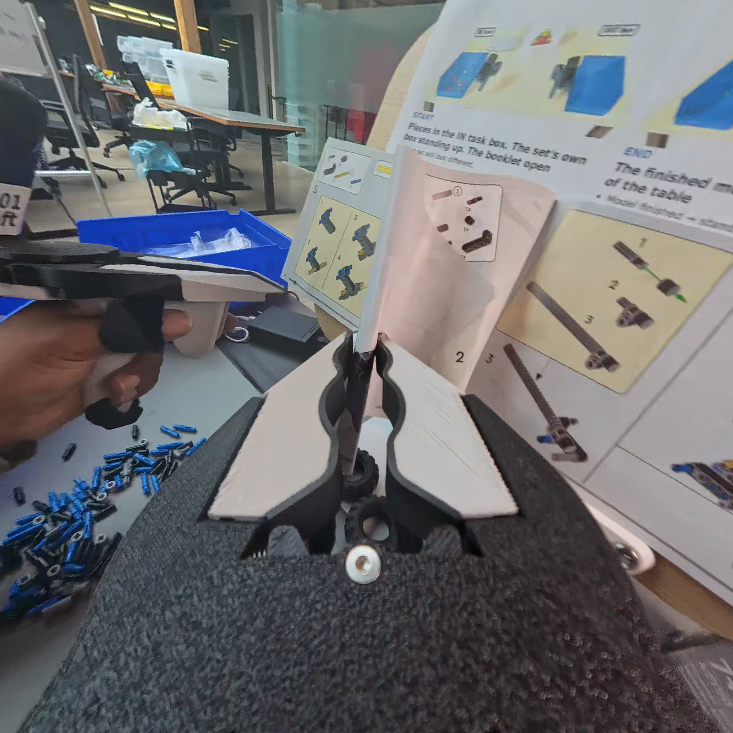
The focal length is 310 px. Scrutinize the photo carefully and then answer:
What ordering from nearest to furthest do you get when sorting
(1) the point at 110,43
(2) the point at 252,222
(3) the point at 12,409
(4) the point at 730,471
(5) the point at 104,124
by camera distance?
(4) the point at 730,471 < (3) the point at 12,409 < (2) the point at 252,222 < (5) the point at 104,124 < (1) the point at 110,43

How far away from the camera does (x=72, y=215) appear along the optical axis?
8.112 ft

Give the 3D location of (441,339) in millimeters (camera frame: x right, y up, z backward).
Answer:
(45, 16, -186)

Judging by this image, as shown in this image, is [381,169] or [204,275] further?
[381,169]

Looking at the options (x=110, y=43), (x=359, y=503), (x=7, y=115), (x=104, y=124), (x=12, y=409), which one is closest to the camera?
(x=7, y=115)

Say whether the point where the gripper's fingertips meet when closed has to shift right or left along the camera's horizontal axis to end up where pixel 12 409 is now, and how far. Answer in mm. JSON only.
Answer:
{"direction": "left", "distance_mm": 206}

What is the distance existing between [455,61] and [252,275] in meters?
0.189

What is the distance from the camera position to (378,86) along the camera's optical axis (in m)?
3.787

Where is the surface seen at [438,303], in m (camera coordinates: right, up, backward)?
(0.043, 0.037, -0.182)

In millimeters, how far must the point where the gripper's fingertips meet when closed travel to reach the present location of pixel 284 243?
499

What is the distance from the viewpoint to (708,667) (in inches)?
6.77

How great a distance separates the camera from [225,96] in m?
3.443

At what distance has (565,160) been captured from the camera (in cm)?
16.1

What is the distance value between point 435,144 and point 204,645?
0.252m

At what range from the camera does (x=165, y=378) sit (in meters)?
0.405

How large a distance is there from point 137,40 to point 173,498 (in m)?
5.884

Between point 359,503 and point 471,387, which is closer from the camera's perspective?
point 471,387

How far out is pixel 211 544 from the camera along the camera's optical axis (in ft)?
0.190

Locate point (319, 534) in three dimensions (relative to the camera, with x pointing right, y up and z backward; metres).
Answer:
(-0.042, -0.148, -0.272)

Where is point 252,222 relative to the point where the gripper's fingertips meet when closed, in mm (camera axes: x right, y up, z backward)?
(-235, 283, -483)

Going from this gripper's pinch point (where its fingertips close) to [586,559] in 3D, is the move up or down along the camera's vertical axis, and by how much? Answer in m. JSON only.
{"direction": "down", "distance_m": 0.050}

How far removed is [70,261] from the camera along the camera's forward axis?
0.567 ft

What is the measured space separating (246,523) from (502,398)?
0.155 metres

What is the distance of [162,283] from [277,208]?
3.643 metres

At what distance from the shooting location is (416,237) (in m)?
0.146

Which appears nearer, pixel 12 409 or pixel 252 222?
pixel 12 409

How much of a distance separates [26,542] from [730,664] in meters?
0.477
